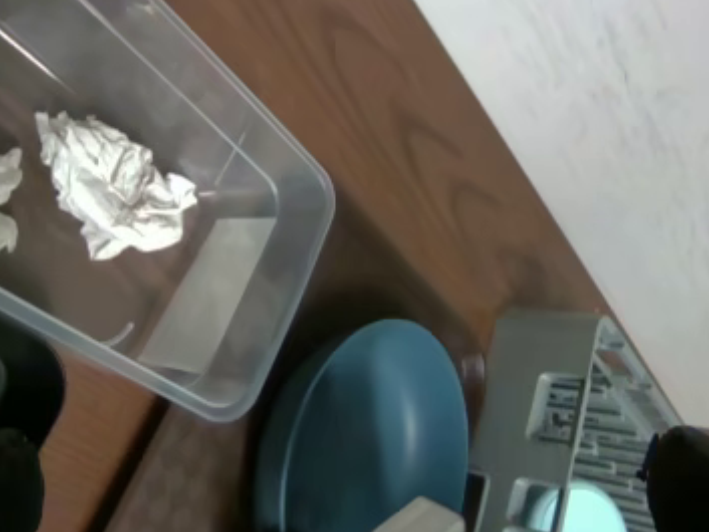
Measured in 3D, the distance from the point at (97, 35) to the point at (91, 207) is three inches.
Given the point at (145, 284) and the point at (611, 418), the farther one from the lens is the point at (611, 418).
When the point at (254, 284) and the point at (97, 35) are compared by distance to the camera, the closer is the point at (97, 35).
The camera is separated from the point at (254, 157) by thirteen inches.
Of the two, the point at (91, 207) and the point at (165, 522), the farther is the point at (165, 522).
